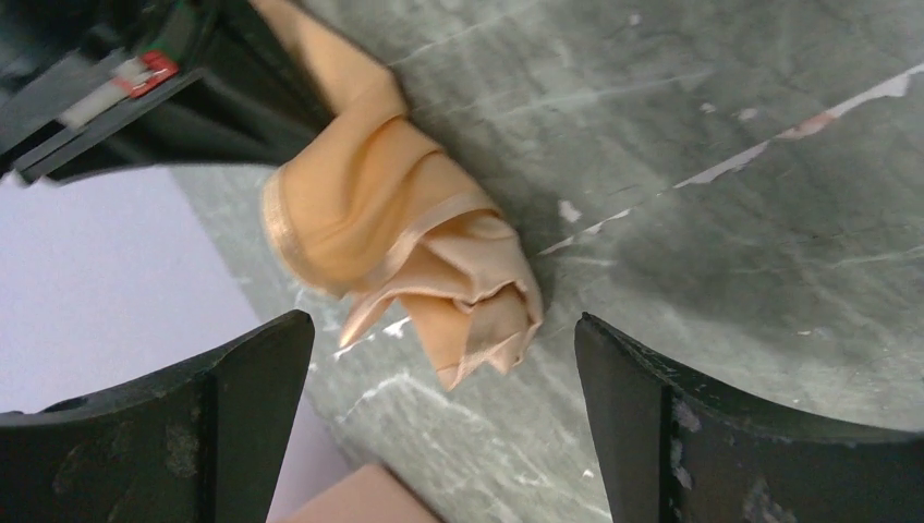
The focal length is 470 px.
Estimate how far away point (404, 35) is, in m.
0.177
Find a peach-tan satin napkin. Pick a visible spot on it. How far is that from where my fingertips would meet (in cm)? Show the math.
Where the fingertips would meet: pixel (441, 319), depth ~ 14.9 cm
Peach-tan satin napkin: pixel (389, 231), depth ~ 17.4 cm
Forward = object depth - fingertip depth = 17.4 - 14.9 = 2.5 cm
Right of the fingertips ~ -2.0 cm
Down from the fingertips ~ -3.0 cm
Total distance = sqrt(forward**2 + right**2 + down**2) = sqrt(2.5**2 + (-2.0)**2 + (-3.0)**2) = 4.4 cm
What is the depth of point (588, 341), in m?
0.133
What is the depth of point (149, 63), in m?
0.138
